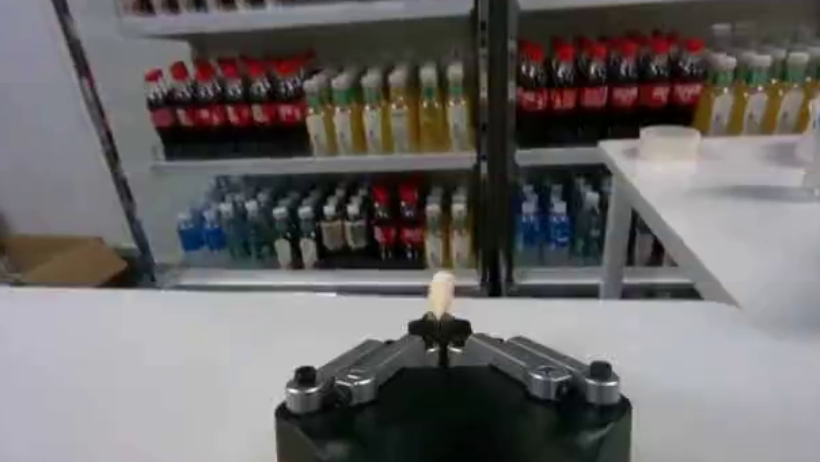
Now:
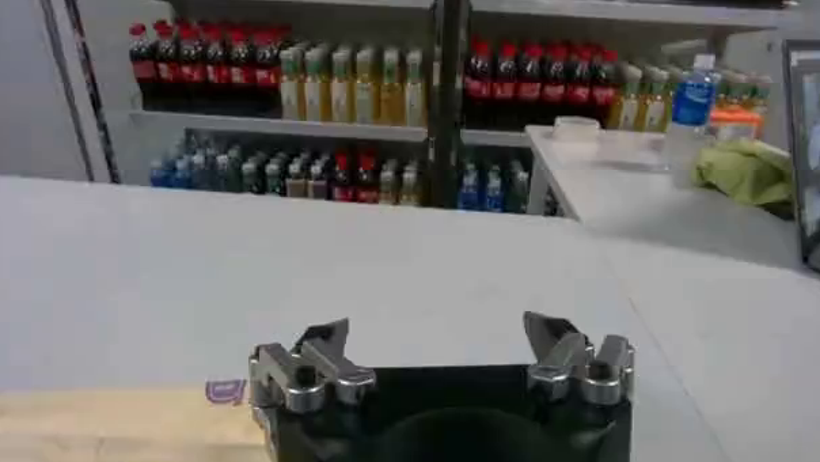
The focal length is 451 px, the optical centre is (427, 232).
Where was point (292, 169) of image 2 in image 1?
[327, 210]
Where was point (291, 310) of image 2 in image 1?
out of view
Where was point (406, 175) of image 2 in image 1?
[455, 207]
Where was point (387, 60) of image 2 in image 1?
[424, 79]
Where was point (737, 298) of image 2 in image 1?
out of view
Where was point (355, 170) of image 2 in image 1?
[396, 205]
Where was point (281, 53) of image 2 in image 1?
[305, 84]
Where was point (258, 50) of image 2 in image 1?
[280, 84]
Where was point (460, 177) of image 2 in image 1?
[518, 204]
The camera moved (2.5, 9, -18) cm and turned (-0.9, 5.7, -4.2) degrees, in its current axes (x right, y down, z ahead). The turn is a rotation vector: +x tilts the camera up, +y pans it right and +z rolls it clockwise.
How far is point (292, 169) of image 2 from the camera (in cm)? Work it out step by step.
Same point in image 1: (327, 210)
Lens distortion: small
Without the rotation = (327, 210) rotated by (0.9, -5.7, 4.2) degrees = (281, 193)
Parallax in y = 193 - 169 = 24 px
Pixels from centre = 193 - 232 = -39 px
Depth = (focal length * move down - pixels from centre * move ahead) / parallax = (451 * 9 - (-39) * (-18)) / 24 = (4059 - 702) / 24 = 3357 / 24 = 139.9 cm
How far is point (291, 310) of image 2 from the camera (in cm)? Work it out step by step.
Same point in image 1: out of view, so can't triangulate
Depth: about 39.3 cm
